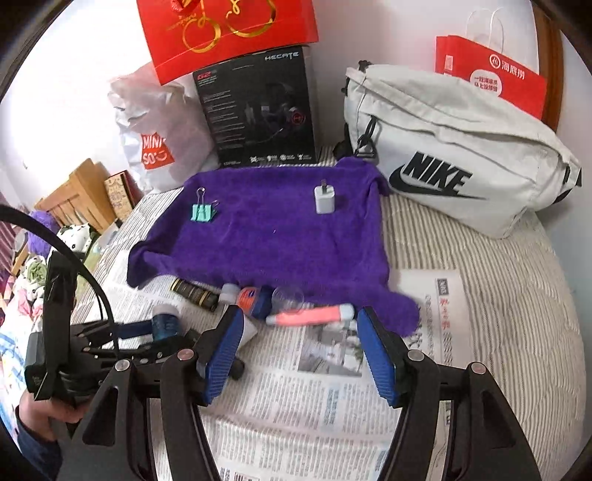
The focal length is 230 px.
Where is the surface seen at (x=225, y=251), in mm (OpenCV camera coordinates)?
(-104, 0, 300)

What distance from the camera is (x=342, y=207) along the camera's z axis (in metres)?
0.322

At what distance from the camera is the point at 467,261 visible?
238 mm

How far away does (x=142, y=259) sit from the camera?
27.3 centimetres

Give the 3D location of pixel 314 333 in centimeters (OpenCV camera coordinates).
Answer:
(1.4, 8.2, 21.8)

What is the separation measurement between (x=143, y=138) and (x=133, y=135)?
0.039 m

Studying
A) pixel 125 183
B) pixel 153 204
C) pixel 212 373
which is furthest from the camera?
pixel 125 183

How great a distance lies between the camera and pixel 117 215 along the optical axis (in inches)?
28.38

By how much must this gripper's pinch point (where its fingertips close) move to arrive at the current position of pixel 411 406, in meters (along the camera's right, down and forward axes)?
(0.031, 0.009, -0.079)

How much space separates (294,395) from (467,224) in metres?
0.315

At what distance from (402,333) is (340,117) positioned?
0.430 metres

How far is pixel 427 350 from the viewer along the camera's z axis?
18.3cm

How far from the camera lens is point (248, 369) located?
19.9 cm

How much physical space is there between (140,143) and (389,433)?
1.987 feet

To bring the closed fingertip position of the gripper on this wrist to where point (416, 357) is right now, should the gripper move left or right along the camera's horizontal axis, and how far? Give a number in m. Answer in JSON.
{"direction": "right", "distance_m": 0.042}

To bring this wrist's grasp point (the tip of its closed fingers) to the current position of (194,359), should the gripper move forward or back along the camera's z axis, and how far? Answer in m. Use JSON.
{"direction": "back", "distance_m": 0.059}

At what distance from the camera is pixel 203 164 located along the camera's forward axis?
0.439 meters

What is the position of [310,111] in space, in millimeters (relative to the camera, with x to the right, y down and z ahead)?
(17, -242, 341)

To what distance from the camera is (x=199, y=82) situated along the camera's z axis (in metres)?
0.303

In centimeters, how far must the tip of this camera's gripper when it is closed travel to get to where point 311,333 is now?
10.0

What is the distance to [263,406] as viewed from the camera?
17.3cm

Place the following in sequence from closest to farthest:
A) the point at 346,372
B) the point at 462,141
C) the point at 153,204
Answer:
the point at 346,372 < the point at 462,141 < the point at 153,204

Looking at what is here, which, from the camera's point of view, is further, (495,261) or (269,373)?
(495,261)

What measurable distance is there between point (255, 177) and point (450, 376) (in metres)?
0.381

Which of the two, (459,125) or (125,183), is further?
(125,183)

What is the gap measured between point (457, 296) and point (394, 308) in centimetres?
8.8

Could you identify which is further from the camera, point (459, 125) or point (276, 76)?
point (276, 76)
